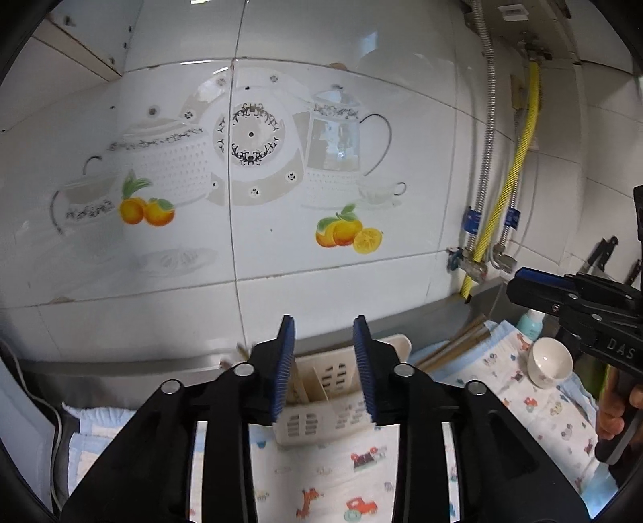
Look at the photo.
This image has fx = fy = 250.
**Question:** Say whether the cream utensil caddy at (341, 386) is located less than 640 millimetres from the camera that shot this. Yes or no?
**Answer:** yes

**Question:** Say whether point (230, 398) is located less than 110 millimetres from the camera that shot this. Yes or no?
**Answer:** yes

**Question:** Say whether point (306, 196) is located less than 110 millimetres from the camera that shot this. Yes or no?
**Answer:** no

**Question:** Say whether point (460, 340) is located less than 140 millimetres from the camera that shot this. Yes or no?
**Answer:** no

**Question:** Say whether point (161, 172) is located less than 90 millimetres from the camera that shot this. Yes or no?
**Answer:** no

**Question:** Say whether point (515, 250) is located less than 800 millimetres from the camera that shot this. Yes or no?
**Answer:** yes

